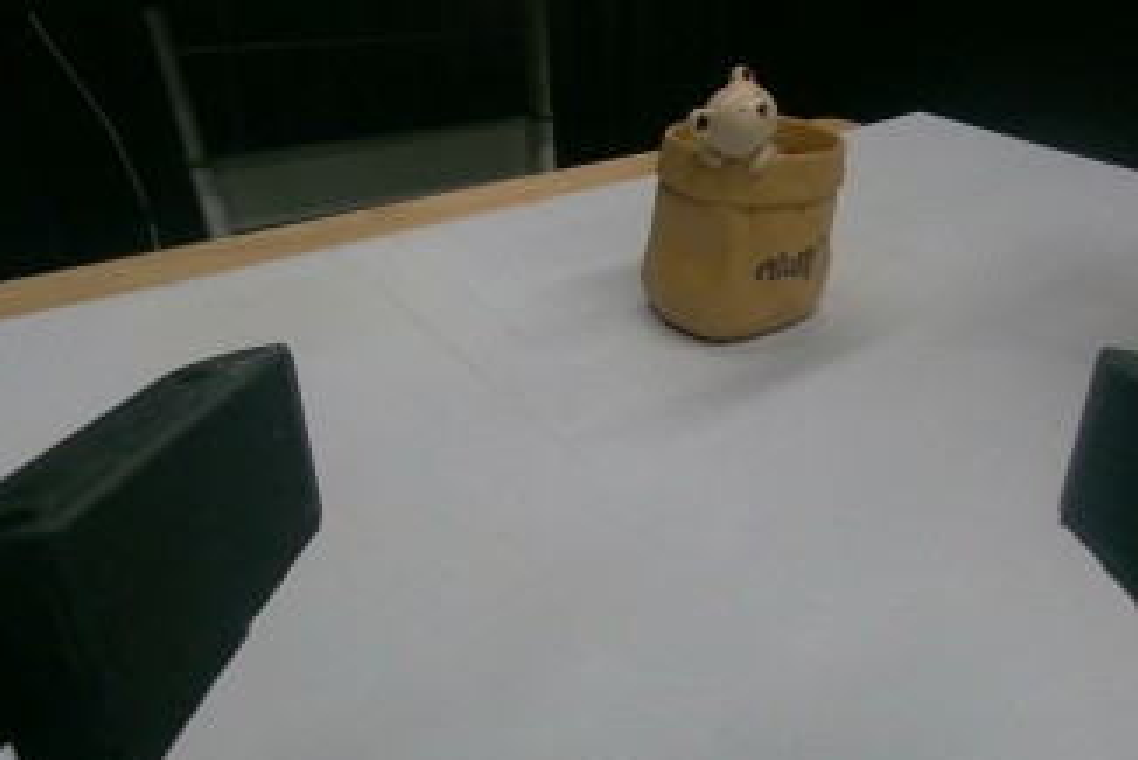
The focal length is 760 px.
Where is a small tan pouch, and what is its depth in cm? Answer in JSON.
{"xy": [737, 264], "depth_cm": 30.6}
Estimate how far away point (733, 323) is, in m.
0.319
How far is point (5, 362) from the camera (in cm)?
29.3
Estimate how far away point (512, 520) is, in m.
0.232
